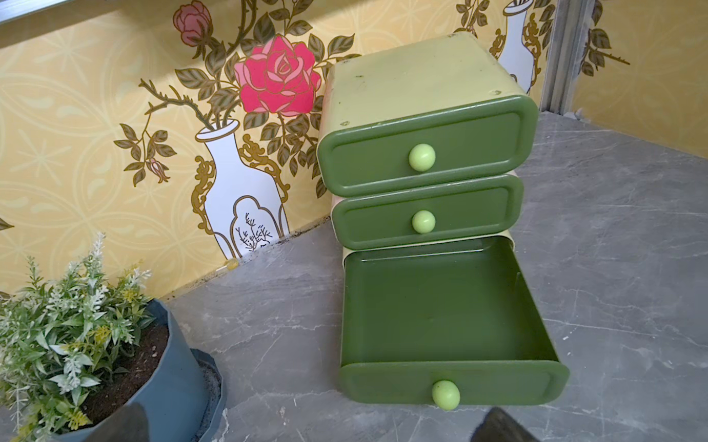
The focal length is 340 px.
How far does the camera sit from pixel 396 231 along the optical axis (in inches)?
15.23

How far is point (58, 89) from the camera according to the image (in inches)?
14.31

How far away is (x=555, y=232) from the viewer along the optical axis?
50.9cm

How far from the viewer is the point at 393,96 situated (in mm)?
364

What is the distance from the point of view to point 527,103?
32.3 cm

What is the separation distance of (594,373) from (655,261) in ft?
0.567

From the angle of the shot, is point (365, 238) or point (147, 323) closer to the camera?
point (147, 323)

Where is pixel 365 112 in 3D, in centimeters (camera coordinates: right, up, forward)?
(0.9, 9.9, 34.7)

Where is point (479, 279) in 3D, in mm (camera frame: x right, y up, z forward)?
(132, -60, 394)

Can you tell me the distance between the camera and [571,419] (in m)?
0.337

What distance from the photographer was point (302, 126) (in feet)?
1.794

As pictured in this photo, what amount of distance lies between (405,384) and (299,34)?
438 millimetres

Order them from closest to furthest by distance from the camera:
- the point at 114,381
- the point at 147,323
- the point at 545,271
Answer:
the point at 114,381
the point at 147,323
the point at 545,271

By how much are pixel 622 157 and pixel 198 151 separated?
65.2 centimetres

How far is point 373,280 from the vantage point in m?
0.416

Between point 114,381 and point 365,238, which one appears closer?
point 114,381

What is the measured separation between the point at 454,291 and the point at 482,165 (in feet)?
0.417

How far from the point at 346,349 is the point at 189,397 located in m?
0.168

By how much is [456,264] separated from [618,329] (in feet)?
0.546

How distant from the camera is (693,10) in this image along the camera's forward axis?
58.0cm

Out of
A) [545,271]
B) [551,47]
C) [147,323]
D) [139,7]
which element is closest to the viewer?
[147,323]

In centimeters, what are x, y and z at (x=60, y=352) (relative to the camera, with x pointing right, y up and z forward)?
(-22.5, -9.4, 23.1)

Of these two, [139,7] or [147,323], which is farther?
[139,7]
